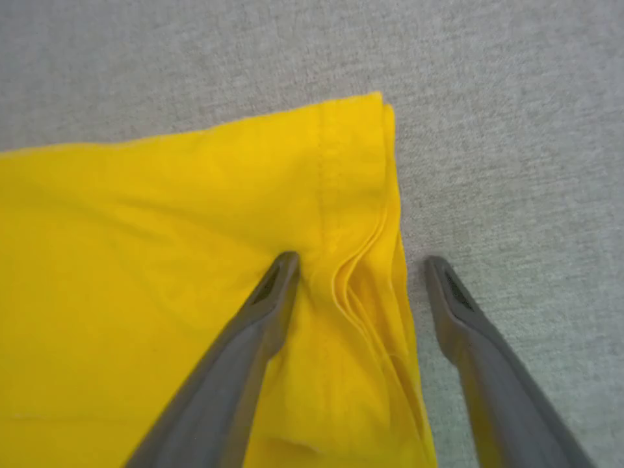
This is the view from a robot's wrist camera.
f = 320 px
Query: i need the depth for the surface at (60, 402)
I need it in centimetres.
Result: 11.8 cm
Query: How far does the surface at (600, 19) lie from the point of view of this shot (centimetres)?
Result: 8.3 cm
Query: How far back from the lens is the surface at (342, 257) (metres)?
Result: 0.093 m
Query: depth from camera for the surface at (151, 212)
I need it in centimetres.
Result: 10.9 cm
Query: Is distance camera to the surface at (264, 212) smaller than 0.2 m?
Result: yes
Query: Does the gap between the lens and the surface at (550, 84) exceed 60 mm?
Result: yes
